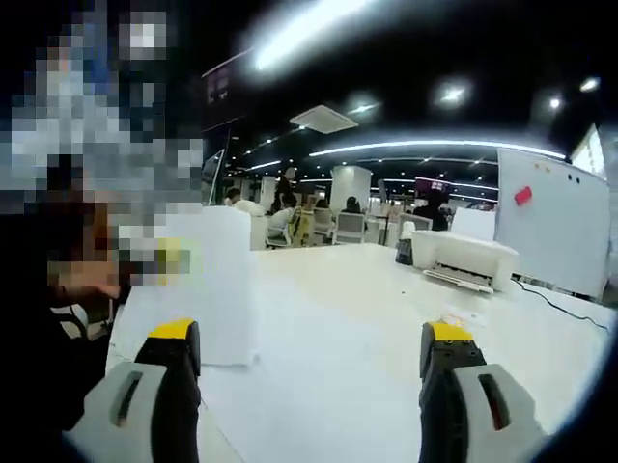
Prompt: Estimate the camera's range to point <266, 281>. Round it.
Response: About 47 cm.

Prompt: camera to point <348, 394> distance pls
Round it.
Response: About 17 cm.

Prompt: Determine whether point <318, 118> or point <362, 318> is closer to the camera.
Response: Point <362, 318>.

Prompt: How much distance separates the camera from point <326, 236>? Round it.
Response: About 380 cm.

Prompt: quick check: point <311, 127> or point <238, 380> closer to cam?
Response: Point <238, 380>.

